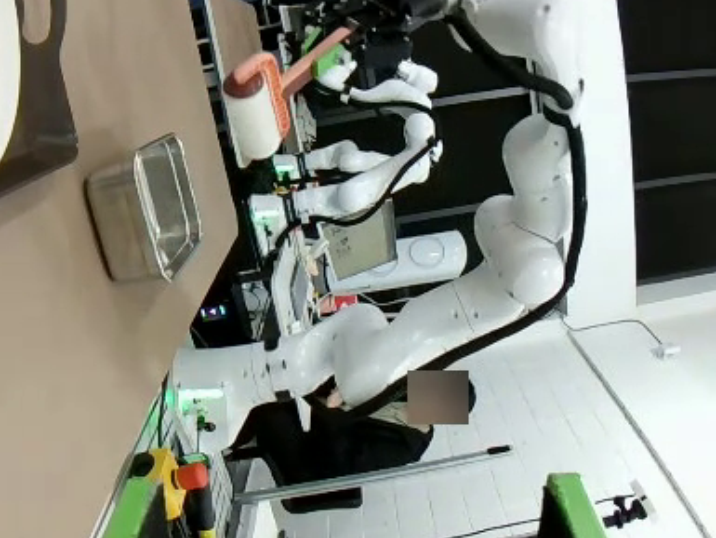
the spot at pixel (456, 73) camera range ... 16 feet.
the spot at pixel (432, 261) depth value ... 16 feet.
the spot at pixel (499, 397) camera range ... 14 feet.
